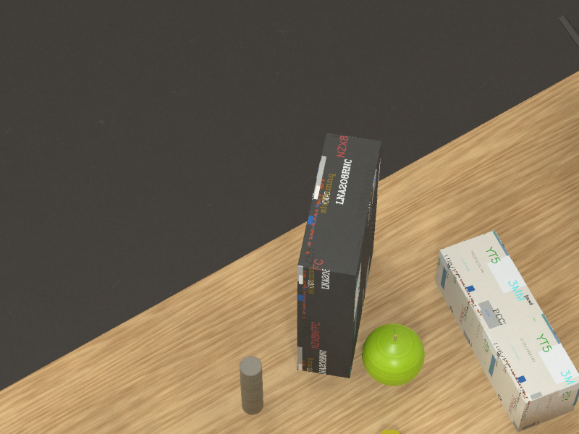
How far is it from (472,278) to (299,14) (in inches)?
52.05

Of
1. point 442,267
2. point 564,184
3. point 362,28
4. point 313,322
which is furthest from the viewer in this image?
point 362,28

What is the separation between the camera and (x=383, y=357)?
1.569 meters

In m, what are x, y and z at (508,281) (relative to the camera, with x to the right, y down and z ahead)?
(0.235, 0.069, 1.607)

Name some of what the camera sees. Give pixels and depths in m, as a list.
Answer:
- cylinder (251, 385): 1.537 m

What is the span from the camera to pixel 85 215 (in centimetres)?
258.1

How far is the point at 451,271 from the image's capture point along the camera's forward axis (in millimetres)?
1615

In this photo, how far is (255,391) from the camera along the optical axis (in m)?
1.551

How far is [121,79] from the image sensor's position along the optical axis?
2750mm

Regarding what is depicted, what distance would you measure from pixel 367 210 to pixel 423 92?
127.6 cm

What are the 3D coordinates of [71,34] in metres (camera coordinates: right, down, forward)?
(-0.410, -0.343, 2.813)

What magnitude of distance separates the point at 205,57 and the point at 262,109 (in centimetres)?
16.2

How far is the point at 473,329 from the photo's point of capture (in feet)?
5.277

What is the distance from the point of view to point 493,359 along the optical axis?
1576mm

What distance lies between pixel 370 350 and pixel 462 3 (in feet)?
4.621

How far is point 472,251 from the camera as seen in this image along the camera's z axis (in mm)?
1629

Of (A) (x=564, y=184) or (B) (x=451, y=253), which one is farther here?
(A) (x=564, y=184)

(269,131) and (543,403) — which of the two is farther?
(269,131)
